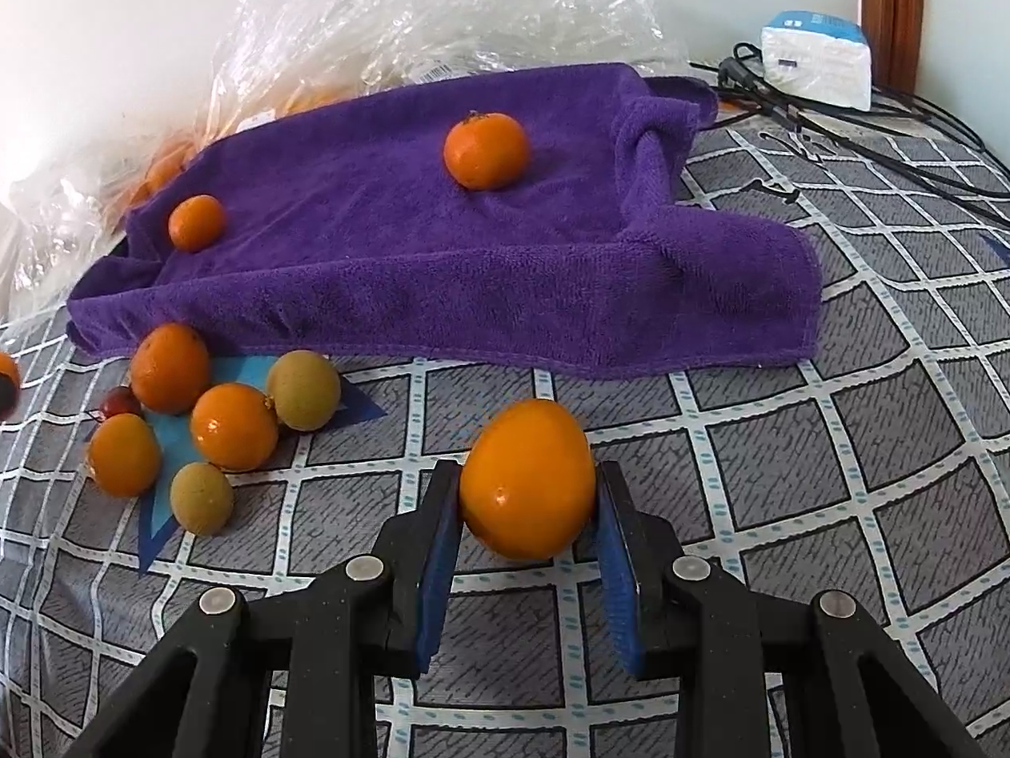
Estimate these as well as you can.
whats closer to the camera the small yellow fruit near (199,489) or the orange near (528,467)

The orange

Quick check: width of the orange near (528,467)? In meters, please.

0.030 m

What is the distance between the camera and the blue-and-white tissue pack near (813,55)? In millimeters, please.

271 mm

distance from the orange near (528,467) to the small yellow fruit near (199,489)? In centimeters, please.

10.8 cm

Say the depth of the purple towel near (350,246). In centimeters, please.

22.4 cm

